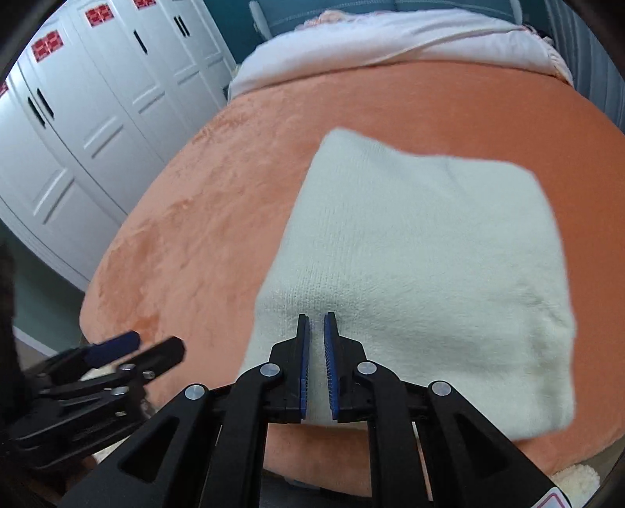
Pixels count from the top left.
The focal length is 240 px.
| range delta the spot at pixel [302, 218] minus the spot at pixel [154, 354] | 6.1 centimeters |
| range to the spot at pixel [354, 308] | 12.2 centimeters |
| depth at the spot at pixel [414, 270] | 12.6 centimeters |
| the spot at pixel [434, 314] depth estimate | 11.1 centimeters |
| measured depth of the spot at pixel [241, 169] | 41.8 centimeters |
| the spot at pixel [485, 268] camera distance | 12.1 centimeters |
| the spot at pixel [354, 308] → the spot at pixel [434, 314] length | 4.2 centimeters |
